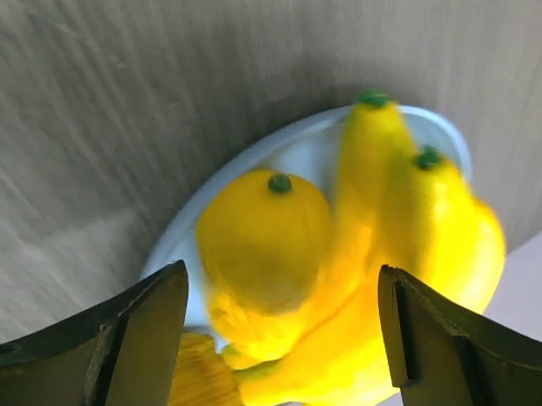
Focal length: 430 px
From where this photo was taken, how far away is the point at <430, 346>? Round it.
Approximately 0.10 meters
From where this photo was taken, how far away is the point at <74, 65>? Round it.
Approximately 0.13 meters
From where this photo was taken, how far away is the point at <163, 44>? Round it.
Approximately 0.14 meters
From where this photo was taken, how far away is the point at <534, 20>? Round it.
Approximately 0.24 meters
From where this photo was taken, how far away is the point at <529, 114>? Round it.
Approximately 0.29 meters
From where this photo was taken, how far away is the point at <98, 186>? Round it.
Approximately 0.16 meters
